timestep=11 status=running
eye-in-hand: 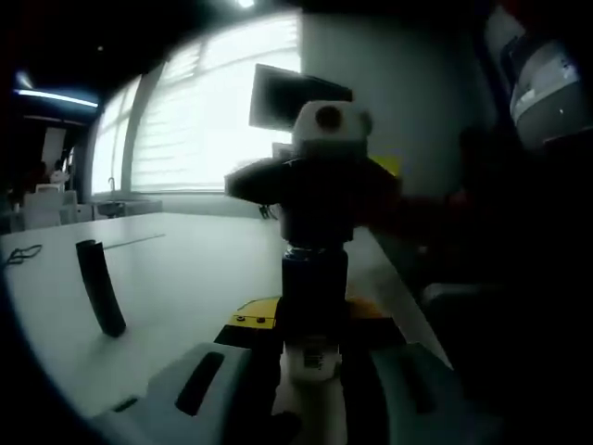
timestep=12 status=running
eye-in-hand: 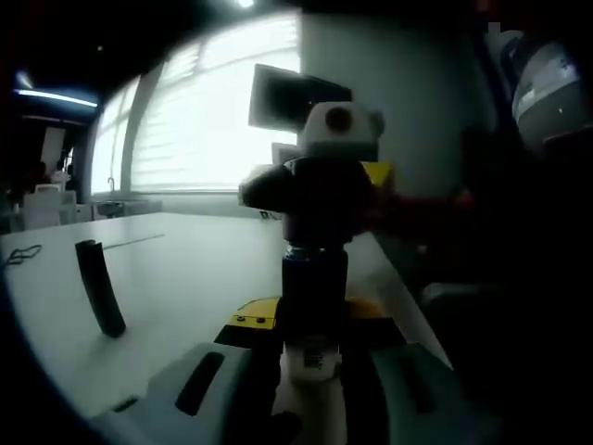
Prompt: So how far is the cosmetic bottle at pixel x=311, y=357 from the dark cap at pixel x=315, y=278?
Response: Around 5.3 centimetres

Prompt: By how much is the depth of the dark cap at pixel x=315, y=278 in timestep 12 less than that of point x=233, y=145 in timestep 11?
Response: 109.3 centimetres

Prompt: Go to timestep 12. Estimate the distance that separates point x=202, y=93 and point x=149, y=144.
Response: Around 71.3 centimetres

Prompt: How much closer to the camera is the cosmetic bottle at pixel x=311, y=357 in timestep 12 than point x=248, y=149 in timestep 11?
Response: 107.3 centimetres

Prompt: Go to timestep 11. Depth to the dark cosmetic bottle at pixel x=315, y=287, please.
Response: Around 8.5 centimetres

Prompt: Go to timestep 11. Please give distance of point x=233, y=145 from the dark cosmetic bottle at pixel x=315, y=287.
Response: Around 130.5 centimetres

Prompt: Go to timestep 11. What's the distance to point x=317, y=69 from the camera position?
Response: Around 101.3 centimetres

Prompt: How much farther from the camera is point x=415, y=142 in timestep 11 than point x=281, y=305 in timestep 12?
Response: 83.8 centimetres

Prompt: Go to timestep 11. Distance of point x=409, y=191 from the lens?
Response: Around 99.4 centimetres

